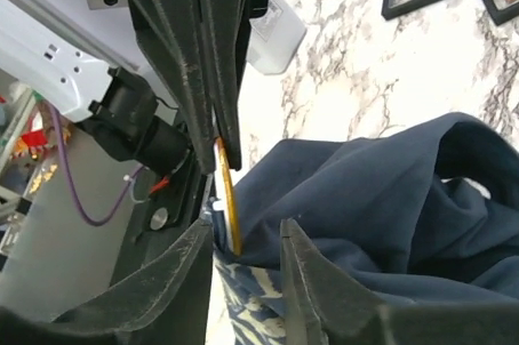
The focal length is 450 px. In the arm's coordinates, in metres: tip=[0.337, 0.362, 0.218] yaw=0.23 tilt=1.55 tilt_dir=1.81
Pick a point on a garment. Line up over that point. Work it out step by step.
Garment: pixel (391, 208)
Going straight down, the gripper lands at: (245, 229)
Gap right in the image ≈ 0.032 m
Gap up in the image ≈ 0.024 m
Image right, in the arm's axes = (cos(yaw), sin(yaw)) = (cos(0.23), sin(0.23)) = (0.974, 0.228)
Image up, in the arm's axes = (-sin(yaw), cos(yaw)) = (-0.228, 0.974)
Move = gap right * image right + gap up * image up = 0.032 * (0.974, 0.228) + 0.024 * (-0.228, 0.974) = (0.026, 0.031) m
Target = tip + move = (0.337, 0.362) + (0.026, 0.031) = (0.363, 0.393) m
Distance to move = sqrt(0.026^2 + 0.031^2) = 0.040 m
Lined up before the move (within 0.02 m)? 0.040 >= 0.02, so no
